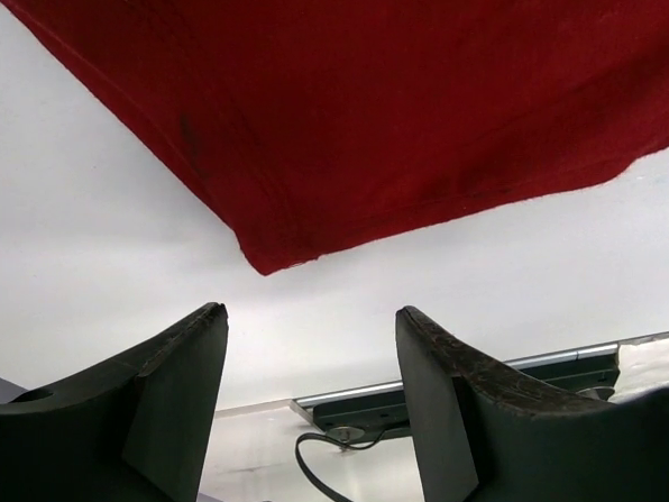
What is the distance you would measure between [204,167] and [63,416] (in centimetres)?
9.9

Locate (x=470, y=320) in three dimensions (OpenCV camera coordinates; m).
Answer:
(0.071, 0.036, 0.229)

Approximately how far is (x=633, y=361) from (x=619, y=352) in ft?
0.060

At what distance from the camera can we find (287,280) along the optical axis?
0.194 m

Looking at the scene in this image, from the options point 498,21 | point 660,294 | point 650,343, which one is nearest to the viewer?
point 498,21

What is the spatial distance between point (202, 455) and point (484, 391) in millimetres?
77

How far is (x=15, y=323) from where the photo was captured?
0.212 meters

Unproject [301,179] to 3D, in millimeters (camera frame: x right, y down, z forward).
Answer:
(-11, -23, 144)

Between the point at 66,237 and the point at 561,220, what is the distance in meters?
0.192

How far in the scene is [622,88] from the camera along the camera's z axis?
0.400 ft

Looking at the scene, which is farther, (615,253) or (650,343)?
(650,343)

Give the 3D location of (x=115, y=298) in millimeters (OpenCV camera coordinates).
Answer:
(-101, 22, 199)

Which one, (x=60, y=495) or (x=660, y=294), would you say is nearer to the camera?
(x=60, y=495)

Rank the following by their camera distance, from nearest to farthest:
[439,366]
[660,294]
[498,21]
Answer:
[439,366] → [498,21] → [660,294]

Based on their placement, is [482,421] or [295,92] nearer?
[482,421]

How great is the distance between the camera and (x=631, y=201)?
0.542ft

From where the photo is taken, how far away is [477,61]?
0.117m

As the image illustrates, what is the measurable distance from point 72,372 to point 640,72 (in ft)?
0.986

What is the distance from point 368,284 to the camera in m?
0.200

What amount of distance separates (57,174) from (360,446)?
0.970 ft

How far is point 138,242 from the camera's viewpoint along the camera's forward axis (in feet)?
0.558

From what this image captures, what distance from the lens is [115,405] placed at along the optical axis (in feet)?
0.218

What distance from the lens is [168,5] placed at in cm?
10.2
